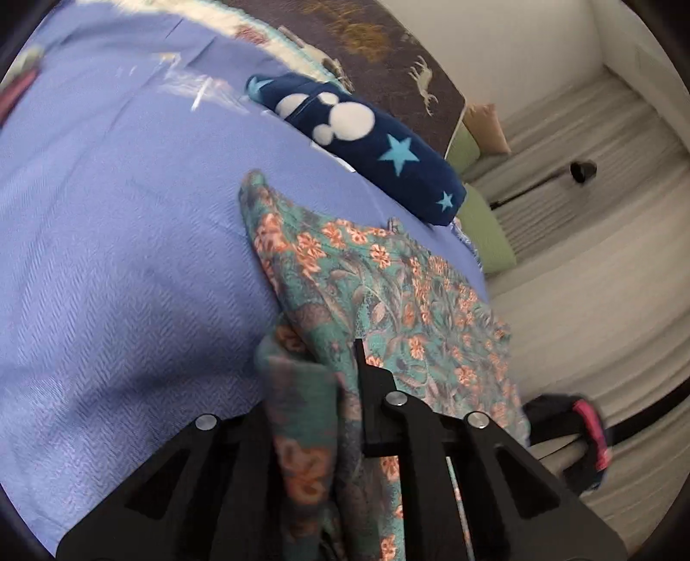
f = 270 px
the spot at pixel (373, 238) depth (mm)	186
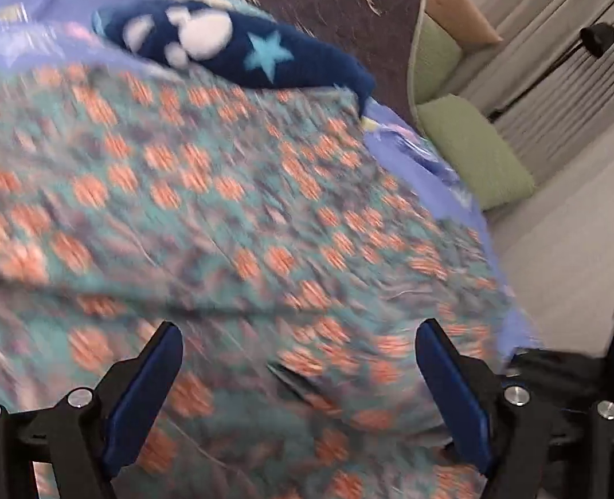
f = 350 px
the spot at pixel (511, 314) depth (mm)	437
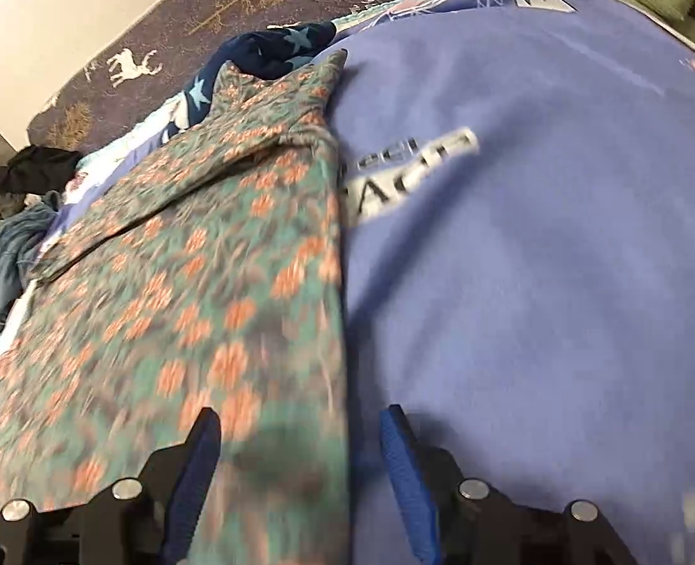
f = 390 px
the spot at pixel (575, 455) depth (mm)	86
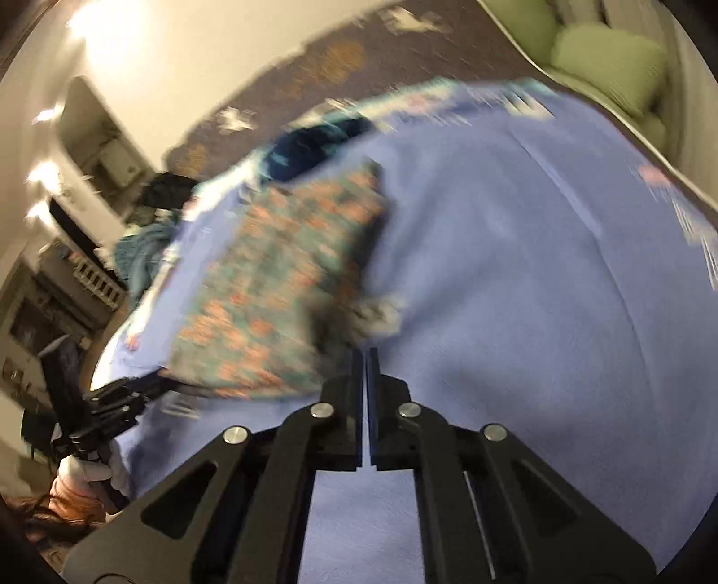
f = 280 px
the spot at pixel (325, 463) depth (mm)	64
